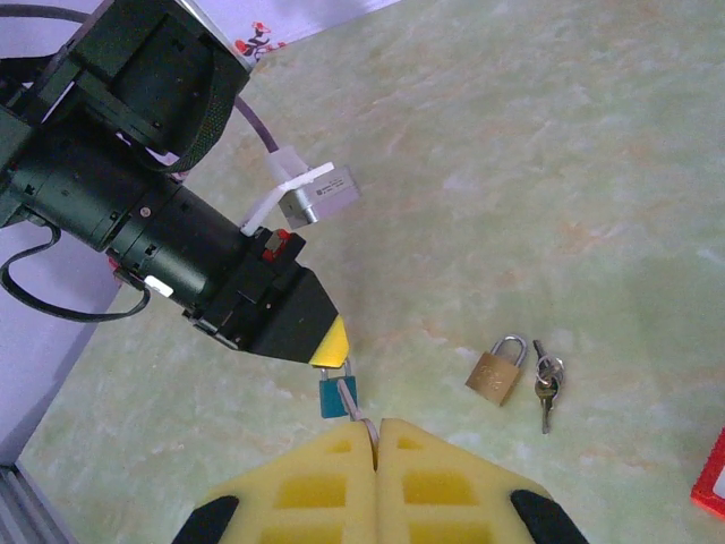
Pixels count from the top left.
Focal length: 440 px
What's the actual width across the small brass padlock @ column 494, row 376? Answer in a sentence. The estimated width of the small brass padlock @ column 494, row 376 is 0.9 in.
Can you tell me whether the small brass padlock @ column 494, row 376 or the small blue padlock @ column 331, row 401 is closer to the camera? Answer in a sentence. Of the small brass padlock @ column 494, row 376 and the small blue padlock @ column 331, row 401, the camera is closer to the small brass padlock.
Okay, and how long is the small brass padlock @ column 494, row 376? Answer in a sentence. Lengthwise, the small brass padlock @ column 494, row 376 comes in at around 1.7 in.
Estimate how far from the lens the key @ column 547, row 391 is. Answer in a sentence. From the lens, the key @ column 547, row 391 is about 9.6 in away.
